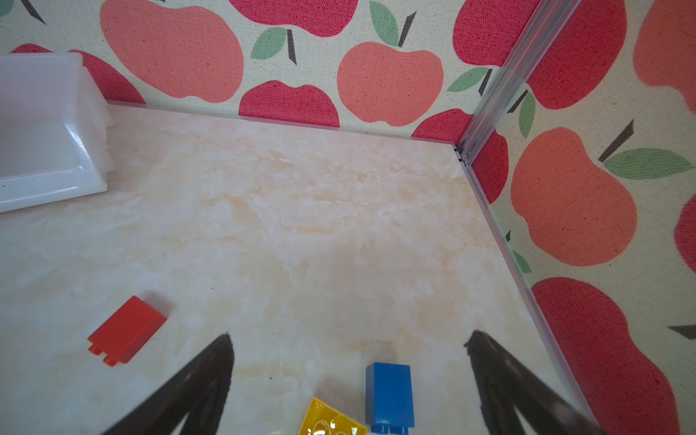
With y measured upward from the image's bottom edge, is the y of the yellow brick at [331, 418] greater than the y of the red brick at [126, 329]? No
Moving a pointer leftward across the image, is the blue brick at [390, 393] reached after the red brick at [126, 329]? No
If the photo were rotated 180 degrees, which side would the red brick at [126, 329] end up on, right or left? Right
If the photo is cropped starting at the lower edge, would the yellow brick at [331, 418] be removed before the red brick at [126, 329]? Yes
